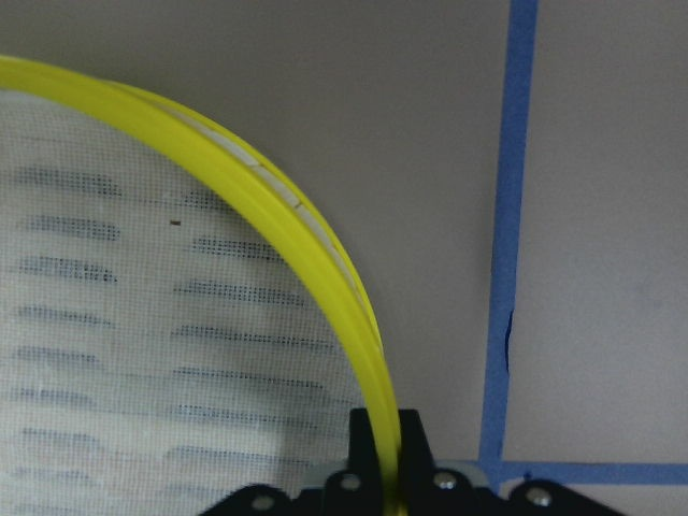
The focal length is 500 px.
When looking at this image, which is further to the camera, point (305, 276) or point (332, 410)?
point (332, 410)

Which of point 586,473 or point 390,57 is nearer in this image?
point 390,57

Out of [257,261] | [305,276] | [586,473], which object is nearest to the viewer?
[305,276]

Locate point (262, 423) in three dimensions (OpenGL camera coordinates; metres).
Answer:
(-0.032, -0.061, -0.181)

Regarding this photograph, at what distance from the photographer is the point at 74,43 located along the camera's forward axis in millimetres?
174

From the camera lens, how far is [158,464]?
18.6cm

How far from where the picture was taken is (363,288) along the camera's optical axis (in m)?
0.176

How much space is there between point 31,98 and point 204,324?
0.091m

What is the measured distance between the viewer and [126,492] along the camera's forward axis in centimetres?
18.7

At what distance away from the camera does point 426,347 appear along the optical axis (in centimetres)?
19.6

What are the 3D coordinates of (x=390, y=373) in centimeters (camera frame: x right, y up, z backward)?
(1.6, -4.7, -19.7)

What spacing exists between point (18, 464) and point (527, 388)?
198 millimetres

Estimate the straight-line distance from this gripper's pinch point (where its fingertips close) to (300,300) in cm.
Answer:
5.4

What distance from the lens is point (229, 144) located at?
15.4cm

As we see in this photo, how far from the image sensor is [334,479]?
4.48 inches

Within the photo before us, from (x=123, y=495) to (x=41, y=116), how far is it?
0.139 m

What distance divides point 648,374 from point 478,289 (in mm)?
80

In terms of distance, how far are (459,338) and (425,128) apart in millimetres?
82

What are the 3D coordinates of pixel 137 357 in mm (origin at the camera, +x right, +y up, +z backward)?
(-78, -38, -182)

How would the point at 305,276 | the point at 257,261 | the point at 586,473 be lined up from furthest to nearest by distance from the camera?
the point at 586,473 > the point at 257,261 > the point at 305,276

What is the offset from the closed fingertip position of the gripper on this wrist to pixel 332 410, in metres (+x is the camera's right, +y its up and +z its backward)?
(-0.017, 0.006, -0.014)

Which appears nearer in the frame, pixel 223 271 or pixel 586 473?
pixel 223 271

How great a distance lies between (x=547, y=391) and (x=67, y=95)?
0.633 ft

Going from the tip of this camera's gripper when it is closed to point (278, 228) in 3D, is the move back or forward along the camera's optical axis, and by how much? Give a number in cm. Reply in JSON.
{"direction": "back", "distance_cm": 4.2}

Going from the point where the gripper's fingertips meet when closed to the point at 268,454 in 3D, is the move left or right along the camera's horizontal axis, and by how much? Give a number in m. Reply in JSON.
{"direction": "left", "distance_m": 0.041}

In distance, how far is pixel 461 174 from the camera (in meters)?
0.185

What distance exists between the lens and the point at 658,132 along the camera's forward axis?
0.185 metres
